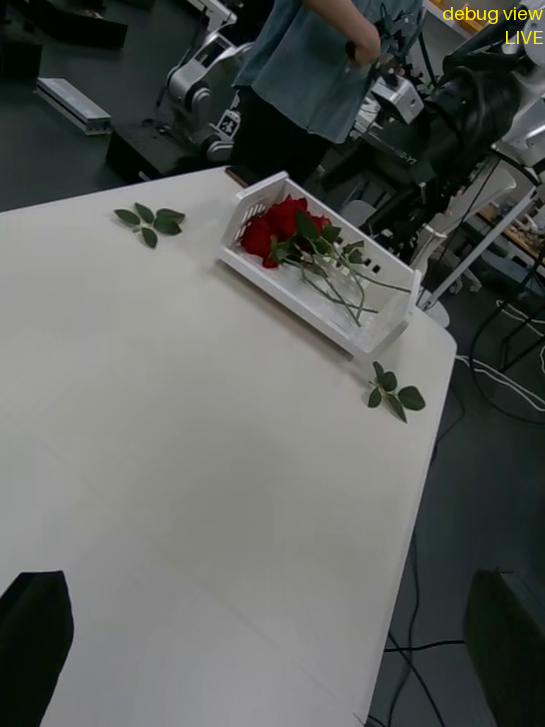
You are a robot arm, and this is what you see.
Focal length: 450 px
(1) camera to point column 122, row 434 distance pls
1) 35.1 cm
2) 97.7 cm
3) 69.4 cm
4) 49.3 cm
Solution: 4
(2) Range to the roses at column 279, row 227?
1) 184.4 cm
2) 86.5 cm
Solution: 2
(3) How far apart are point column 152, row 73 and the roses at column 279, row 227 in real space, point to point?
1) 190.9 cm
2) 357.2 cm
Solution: 2
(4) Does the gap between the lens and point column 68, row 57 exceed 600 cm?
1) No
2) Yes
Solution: 1
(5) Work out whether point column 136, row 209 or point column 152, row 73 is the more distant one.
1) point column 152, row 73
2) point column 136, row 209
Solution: 1
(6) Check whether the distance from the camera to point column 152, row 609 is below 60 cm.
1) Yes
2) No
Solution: 1
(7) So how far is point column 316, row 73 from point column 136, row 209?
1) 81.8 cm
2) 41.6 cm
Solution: 1
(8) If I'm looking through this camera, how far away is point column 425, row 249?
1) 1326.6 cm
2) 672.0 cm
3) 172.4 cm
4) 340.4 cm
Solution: 3
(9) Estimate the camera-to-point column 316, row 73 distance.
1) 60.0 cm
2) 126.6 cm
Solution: 2
